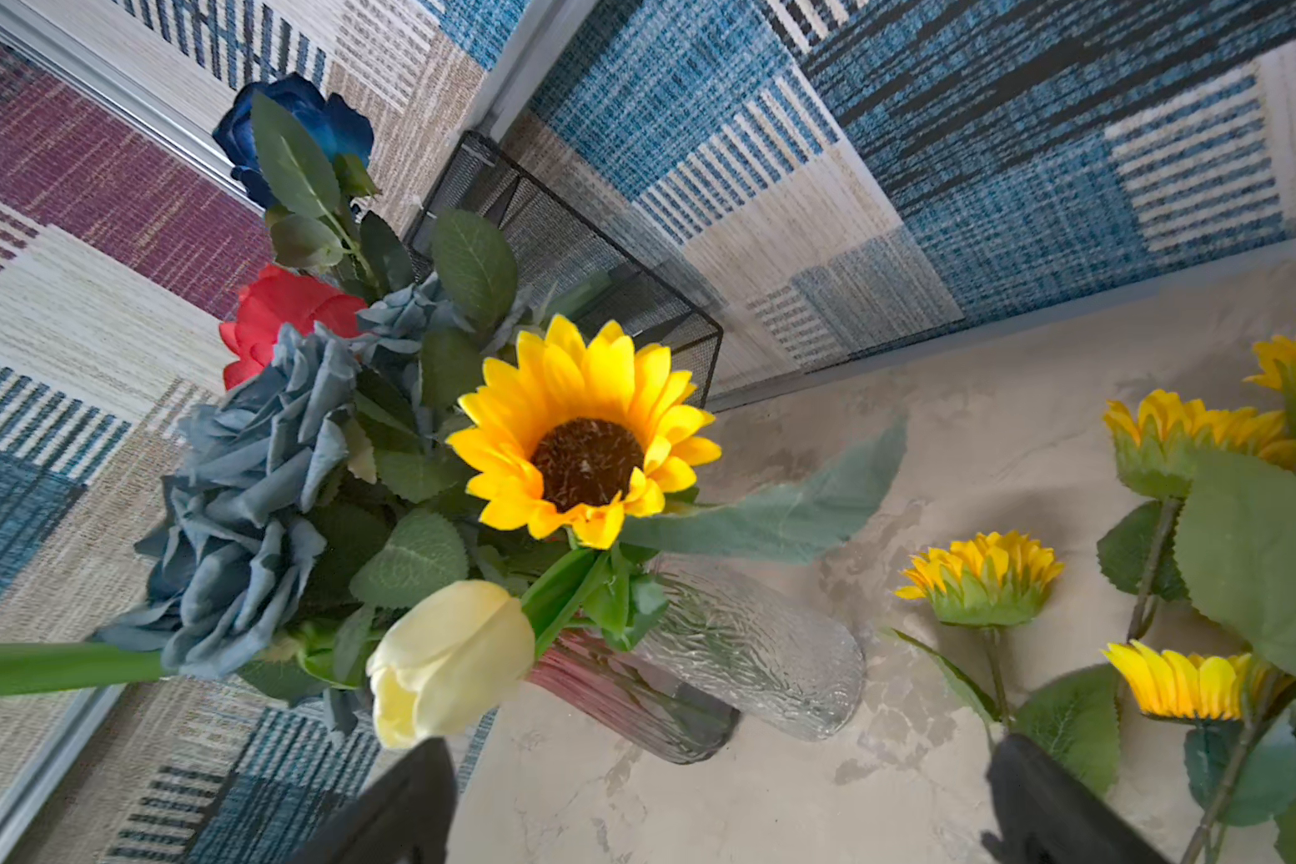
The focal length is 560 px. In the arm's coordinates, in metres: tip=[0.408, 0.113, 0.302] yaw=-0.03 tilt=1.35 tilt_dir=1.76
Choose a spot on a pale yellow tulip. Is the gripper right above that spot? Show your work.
Pale yellow tulip: at (451, 658)
Spot straight below the gripper: below the picture
Offset right in the picture ≈ -0.069 m
Offset up in the picture ≈ 0.034 m
Picture right, in the arm's axes = (cos(yaw), sin(yaw)) = (cos(-0.03), sin(-0.03)) = (1.000, -0.030)
Picture up, in the arm's axes = (-sin(yaw), cos(yaw)) = (0.030, 1.000)
Move = offset right * picture right + offset up * picture up = -0.069 * (1.000, -0.030) + 0.034 * (0.030, 1.000) = (-0.068, 0.036) m
Target = tip + move = (0.408, 0.113) + (-0.068, 0.036) = (0.340, 0.149) m
Length of the move = sqrt((-0.068)^2 + 0.036^2) = 0.077 m
Lined up (within 0.02 m)? 0.077 >= 0.02, so no
